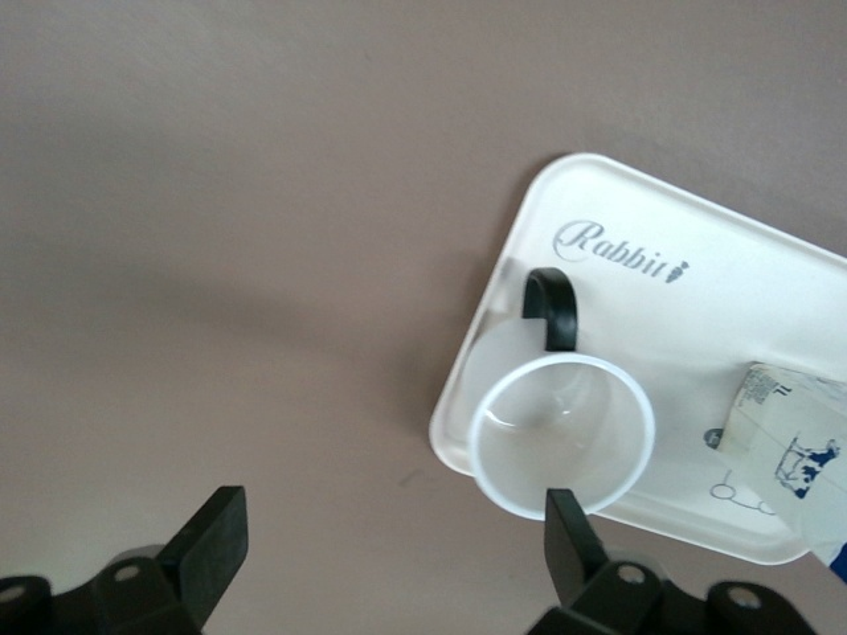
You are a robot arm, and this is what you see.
Which way, left or right, should the cup be pushed, as seen from the camera, to bring it to the middle of the picture?
Answer: left
Suppose a sheet of paper hides the photo's left half. Would most of the cup be hidden?
Answer: no
